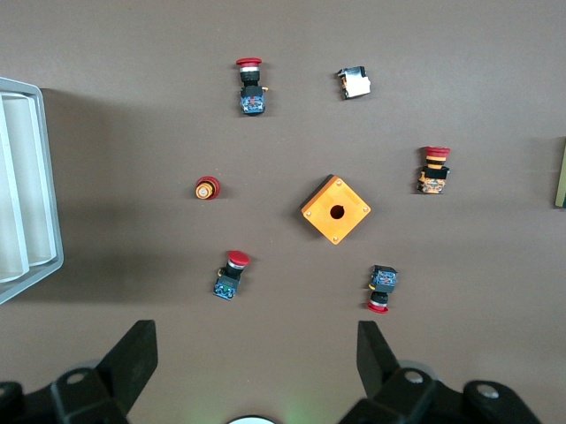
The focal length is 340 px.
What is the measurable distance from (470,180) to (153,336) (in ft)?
1.906

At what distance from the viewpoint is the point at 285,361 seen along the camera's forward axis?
63.8cm

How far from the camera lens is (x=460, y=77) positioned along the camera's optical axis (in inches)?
21.29

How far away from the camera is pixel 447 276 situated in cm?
61.7

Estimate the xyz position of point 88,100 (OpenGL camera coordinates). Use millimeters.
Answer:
(-300, 177, -519)

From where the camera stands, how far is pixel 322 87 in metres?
0.533

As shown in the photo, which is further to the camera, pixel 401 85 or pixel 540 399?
pixel 540 399

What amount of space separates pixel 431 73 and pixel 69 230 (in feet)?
2.092

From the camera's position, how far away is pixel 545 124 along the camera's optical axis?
0.565m

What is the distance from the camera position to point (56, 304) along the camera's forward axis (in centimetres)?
58.9

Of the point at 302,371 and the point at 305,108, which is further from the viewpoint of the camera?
the point at 302,371

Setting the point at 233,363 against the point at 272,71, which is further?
the point at 233,363

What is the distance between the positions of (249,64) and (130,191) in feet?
0.900

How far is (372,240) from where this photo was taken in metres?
0.595

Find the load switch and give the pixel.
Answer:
(562, 172)

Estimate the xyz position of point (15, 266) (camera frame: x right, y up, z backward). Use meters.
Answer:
(-0.379, -0.071, -0.476)

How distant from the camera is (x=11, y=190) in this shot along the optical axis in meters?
0.458

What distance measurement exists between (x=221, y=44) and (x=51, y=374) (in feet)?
2.124
